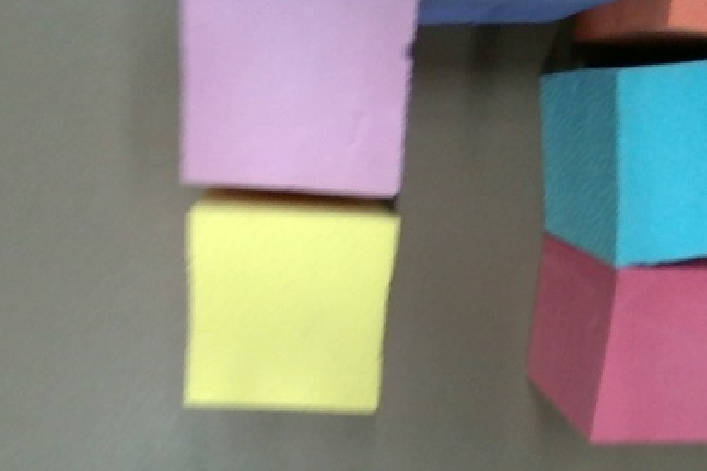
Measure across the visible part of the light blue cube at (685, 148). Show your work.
Physical size ≈ 5.8 cm
Endpoints: (677, 62), (696, 256)
Apparent size = √((696 − 677)² + (256 − 62)²) = 195 px
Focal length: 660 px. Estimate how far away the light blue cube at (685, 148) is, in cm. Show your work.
Depth = focal length × physical size ÷ apparent size = 660 × 5.8 ÷ 195 = 19.6 cm
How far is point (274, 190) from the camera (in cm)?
20.6
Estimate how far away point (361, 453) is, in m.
0.280
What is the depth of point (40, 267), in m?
0.251
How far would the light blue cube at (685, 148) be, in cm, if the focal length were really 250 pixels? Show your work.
Depth = focal length × physical size ÷ apparent size = 250 × 5.8 ÷ 195 = 7.4 cm
